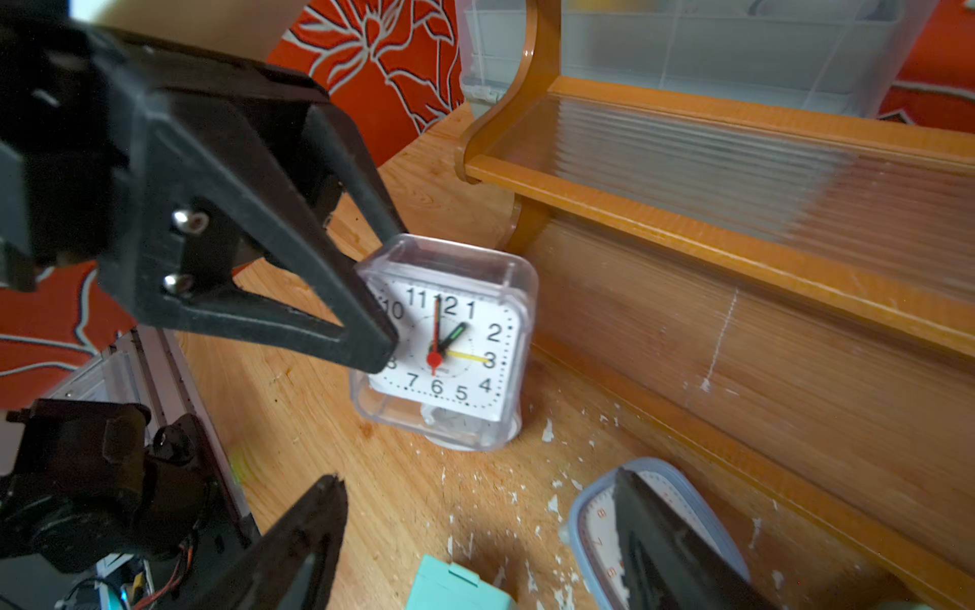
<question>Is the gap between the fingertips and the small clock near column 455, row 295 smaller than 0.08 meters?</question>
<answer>Yes.</answer>
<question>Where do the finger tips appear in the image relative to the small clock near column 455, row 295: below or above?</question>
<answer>Below.</answer>
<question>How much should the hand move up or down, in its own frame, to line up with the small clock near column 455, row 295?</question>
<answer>Up: 0.040 meters.</answer>
